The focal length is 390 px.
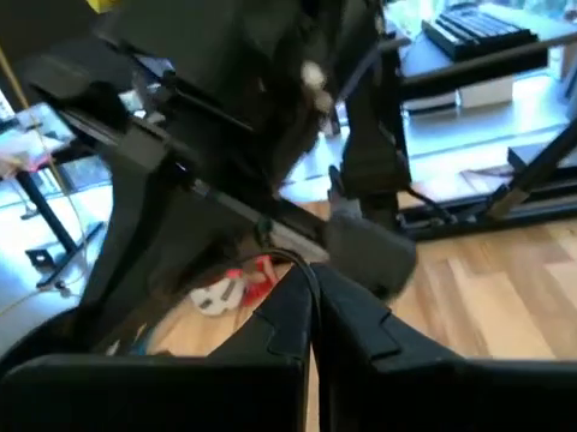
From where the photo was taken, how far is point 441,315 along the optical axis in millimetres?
455

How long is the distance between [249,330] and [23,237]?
396.3 cm

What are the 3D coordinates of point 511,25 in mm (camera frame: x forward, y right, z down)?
(839, 465, -399)

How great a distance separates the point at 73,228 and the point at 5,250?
29.57 inches

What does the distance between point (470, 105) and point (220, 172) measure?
3.117 metres

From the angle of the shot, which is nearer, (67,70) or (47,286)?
(67,70)

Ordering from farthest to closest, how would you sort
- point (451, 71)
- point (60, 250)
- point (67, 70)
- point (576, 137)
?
1. point (60, 250)
2. point (451, 71)
3. point (576, 137)
4. point (67, 70)

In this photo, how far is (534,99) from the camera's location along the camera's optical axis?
271.3 centimetres

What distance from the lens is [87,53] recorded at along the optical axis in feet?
10.121

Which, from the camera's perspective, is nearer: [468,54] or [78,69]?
[78,69]

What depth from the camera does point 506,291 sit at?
459mm

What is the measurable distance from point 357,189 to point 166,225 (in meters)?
0.404

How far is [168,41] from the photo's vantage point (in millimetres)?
124

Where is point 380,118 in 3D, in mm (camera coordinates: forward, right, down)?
(505, 116, -125)

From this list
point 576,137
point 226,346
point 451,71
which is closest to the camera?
point 226,346

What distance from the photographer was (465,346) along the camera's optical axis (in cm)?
41.3

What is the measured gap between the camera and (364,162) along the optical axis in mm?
516

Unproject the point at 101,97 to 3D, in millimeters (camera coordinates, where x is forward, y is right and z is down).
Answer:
(168, -84, -53)

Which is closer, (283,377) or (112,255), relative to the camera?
(283,377)

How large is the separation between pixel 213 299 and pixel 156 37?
0.453m

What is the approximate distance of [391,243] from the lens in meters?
0.139

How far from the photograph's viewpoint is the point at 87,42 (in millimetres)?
3036

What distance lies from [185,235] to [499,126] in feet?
9.139
